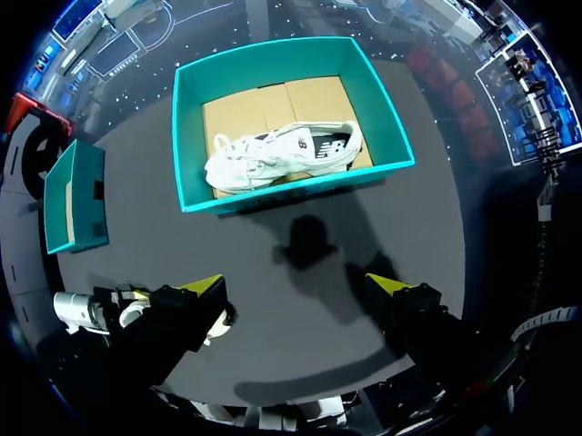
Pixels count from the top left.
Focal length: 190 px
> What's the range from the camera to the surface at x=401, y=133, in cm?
~26 centimeters
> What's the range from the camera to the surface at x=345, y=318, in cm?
~38 centimeters
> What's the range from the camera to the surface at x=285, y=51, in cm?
~29 centimeters
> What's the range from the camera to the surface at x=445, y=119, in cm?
~43 centimeters
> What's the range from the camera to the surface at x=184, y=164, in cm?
~27 centimeters
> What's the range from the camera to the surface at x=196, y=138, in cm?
~34 centimeters
